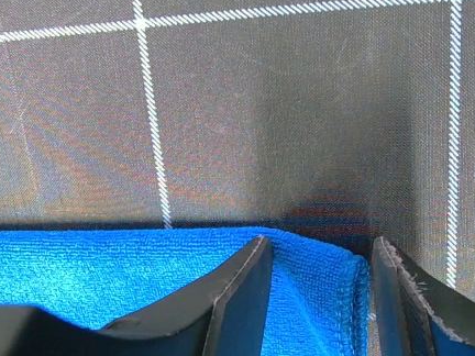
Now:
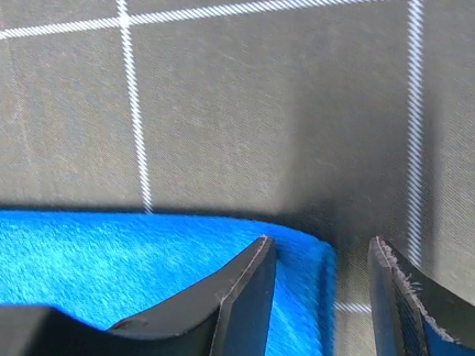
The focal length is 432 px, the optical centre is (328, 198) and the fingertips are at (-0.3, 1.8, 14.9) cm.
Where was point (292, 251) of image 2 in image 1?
[325, 266]
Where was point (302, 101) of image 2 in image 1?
[336, 108]
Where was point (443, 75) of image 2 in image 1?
out of view
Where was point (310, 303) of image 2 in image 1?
[345, 320]
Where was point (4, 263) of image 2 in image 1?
[7, 287]
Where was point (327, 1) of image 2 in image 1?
[363, 5]
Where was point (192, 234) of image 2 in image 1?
[224, 247]
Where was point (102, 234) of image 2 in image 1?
[120, 252]
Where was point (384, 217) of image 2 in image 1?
[421, 225]
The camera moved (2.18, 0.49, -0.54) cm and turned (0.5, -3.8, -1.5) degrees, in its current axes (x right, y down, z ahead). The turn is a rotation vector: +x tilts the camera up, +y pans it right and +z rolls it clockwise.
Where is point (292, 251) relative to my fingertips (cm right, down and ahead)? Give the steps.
Same point in image 1: (325, 266)
Lens distortion: small
With the camera's turn undone = (325, 266) rotated by (-0.5, 3.8, 1.5) degrees = (352, 270)
Disparity in x = 352 − 292 = 60 px
Pixels from centre = 352 − 328 = 24 px
Depth = (focal length × move right − pixels from centre × move ahead) ÷ disparity = (432 × 2.18 − 24 × (-0.54)) ÷ 60 = (941.76 − (-12.96)) ÷ 60 = 954.72 ÷ 60 = 15.9 cm
Right of the camera = (x − centre x) × depth ÷ focal length = (292 − 328) × 15.9 ÷ 432 = -1.3 cm
Down from the camera = (y − centre y) × depth ÷ focal length = (251 − 198) × 15.9 ÷ 432 = 2.0 cm
Offset = (right, down, depth) − fingertips = (-1.3, 2.0, 15.9) − (-0.3, 1.8, 14.9) = (-1.0, 0.2, 1.0) cm
Would closing now pinch that exact spot? yes
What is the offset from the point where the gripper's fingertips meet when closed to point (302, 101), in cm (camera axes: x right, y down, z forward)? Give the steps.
Same point in image 1: (336, 108)
Lens distortion: small
With the camera's turn undone = (336, 108) rotated by (-0.5, 3.8, 1.5) degrees = (367, 112)
Disparity in x = 367 − 302 = 65 px
Pixels from centre = 367 − 328 = 39 px
Depth = (focal length × move right − pixels from centre × move ahead) ÷ disparity = (432 × 2.18 − 39 × (-0.54)) ÷ 65 = (941.76 − (-21.06)) ÷ 65 = 962.82 ÷ 65 = 14.8 cm
Right of the camera = (x − centre x) × depth ÷ focal length = (302 − 328) × 14.8 ÷ 432 = -0.9 cm
Down from the camera = (y − centre y) × depth ÷ focal length = (101 − 198) × 14.8 ÷ 432 = -3.3 cm
Offset = (right, down, depth) − fingertips = (-0.9, -3.3, 14.8) − (-0.3, 1.8, 14.9) = (-0.6, -5.1, -0.1) cm
Would closing now pinch that exact spot? no
